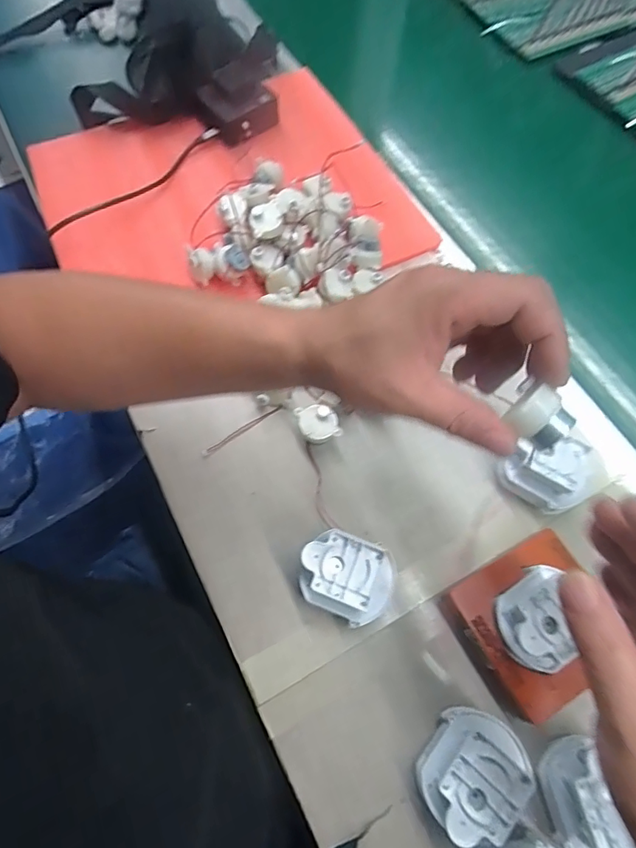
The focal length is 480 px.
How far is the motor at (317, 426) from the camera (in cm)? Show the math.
Edges: (298, 429), (338, 417)
True size ≈ 3.7 cm
Size in the image = √((338 - 298)² + (429 - 417)²) = 42 px
Depth = focal length · true size / size in the image = 480 · 3.7 / 42 = 42.3 cm
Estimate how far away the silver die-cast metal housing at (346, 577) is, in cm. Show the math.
Edges: (351, 535), (351, 628)
True size ≈ 6.9 cm
Size in the image = 628 - 535 = 93 px
Depth = focal length · true size / size in the image = 480 · 6.9 / 93 = 35.6 cm
